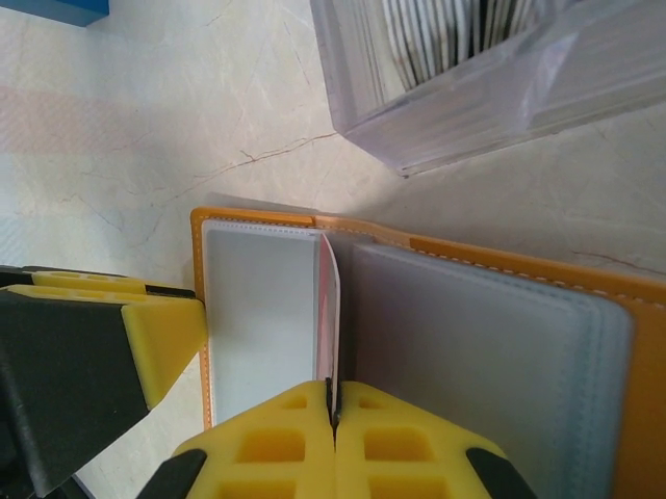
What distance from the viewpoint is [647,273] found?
0.256ft

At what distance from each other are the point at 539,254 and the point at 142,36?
0.183m

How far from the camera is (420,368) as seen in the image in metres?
0.104

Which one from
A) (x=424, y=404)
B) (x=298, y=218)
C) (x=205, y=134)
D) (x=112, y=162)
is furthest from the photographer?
(x=112, y=162)

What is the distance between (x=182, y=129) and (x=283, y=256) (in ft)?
0.253

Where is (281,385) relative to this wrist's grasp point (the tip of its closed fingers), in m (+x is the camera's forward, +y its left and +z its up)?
(0.053, 0.018, -0.013)

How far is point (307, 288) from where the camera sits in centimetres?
13.1

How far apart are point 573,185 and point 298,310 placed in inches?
3.39

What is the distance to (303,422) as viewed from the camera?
0.071 metres

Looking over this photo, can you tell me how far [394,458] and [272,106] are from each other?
11.0cm

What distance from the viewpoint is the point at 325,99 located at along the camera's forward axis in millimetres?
121

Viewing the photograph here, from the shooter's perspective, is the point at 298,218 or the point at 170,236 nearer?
the point at 298,218

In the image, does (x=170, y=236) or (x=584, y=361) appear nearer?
(x=584, y=361)

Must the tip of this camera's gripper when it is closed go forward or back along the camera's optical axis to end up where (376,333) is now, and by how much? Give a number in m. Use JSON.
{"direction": "forward", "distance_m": 0.021}

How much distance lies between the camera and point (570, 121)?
0.270 ft

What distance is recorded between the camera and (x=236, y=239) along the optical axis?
0.486 feet

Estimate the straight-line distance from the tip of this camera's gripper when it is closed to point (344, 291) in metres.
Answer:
0.037

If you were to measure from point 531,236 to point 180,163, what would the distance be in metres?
0.140

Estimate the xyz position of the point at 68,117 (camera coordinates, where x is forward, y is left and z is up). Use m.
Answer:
(0.242, 0.155, 0.080)

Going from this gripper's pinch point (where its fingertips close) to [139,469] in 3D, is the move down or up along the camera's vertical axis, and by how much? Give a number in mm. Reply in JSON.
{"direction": "down", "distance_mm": 101}

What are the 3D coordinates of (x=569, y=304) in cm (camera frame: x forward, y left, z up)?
(8.0, -4.7, -1.0)

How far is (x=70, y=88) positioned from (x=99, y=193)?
0.065m

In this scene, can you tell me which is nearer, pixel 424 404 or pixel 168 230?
pixel 424 404

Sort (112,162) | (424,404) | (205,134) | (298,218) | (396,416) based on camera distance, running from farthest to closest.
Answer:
1. (112,162)
2. (205,134)
3. (298,218)
4. (424,404)
5. (396,416)

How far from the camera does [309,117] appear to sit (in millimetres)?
125

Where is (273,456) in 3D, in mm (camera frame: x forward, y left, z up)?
(72, 10, -36)

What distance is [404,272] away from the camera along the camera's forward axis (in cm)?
10.4
